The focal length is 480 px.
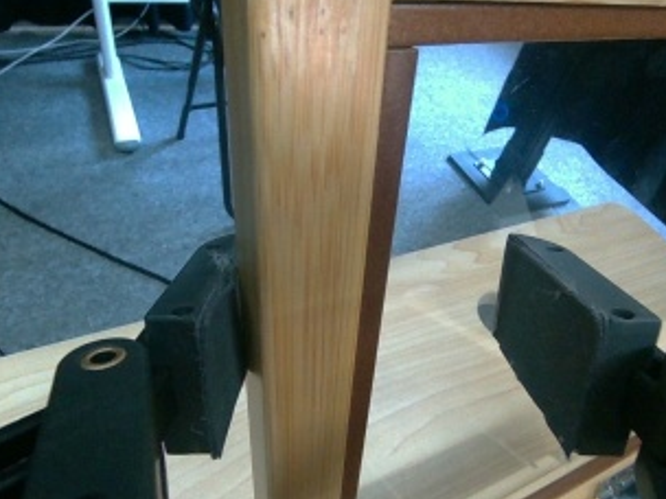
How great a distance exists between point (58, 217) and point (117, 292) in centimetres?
27.1

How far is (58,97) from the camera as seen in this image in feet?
4.677

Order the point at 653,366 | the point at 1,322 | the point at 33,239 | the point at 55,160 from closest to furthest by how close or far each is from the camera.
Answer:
the point at 653,366 < the point at 1,322 < the point at 33,239 < the point at 55,160

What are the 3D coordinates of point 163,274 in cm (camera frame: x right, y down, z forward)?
(-38.3, 5.7, 107.4)

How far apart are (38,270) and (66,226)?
0.132m

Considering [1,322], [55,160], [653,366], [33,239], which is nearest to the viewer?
[653,366]

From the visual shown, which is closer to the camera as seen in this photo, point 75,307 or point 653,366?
point 653,366

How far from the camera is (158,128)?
1.411 metres

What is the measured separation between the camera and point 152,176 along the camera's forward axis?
4.181ft

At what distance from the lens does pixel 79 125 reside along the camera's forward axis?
1355 mm

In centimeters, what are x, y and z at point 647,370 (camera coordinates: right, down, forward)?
(4.9, 1.9, 7.3)

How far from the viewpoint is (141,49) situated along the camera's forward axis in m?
1.680

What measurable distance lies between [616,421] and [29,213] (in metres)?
1.298

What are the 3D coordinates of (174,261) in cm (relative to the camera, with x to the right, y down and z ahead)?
(-36.8, 2.8, 110.4)

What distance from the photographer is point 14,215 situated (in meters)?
1.113

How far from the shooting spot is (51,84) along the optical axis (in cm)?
146.2

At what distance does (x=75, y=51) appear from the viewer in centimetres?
155.6

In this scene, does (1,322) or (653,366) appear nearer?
(653,366)

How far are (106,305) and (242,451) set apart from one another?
0.841m

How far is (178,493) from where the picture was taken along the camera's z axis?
0.849 feet

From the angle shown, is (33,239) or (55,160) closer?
(33,239)

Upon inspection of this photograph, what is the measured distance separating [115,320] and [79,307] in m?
0.079

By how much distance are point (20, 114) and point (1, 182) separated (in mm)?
286
